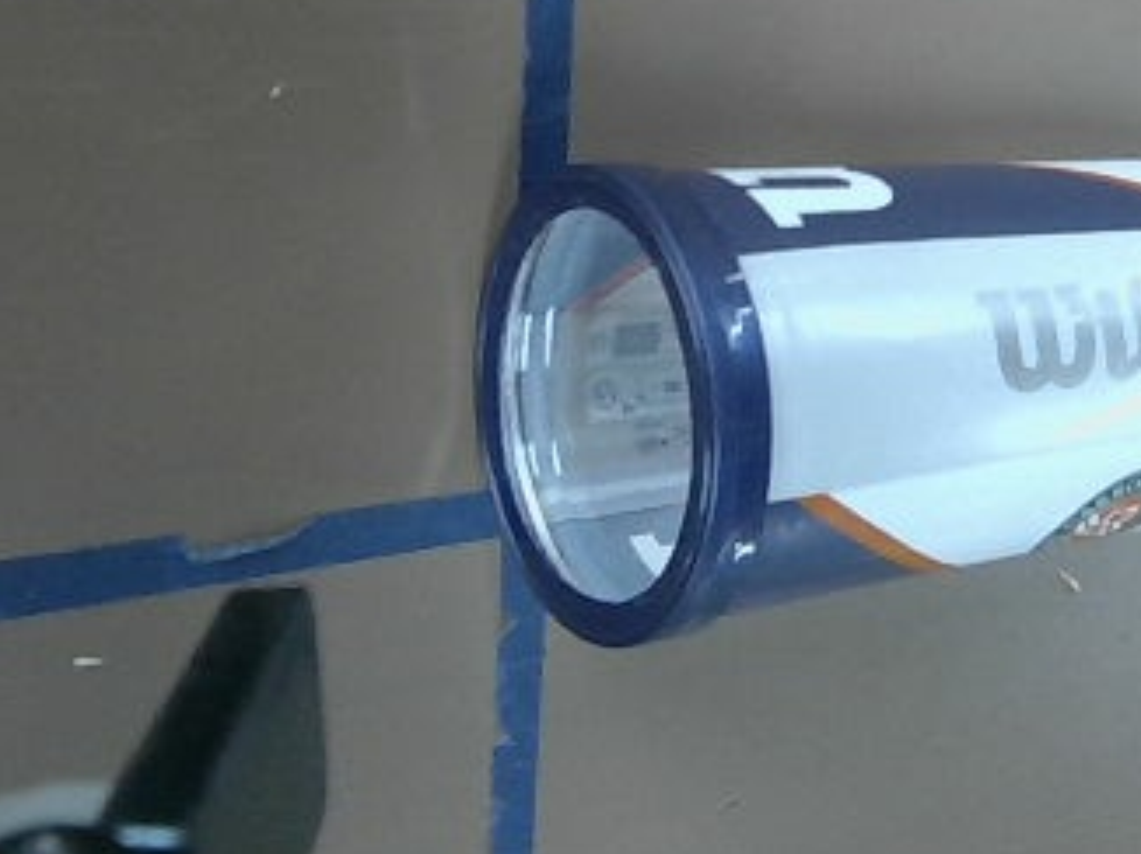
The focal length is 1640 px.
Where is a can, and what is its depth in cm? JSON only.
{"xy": [813, 376], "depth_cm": 24.4}
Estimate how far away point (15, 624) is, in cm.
26.0
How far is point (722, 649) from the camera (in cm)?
33.9
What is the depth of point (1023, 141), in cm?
36.2
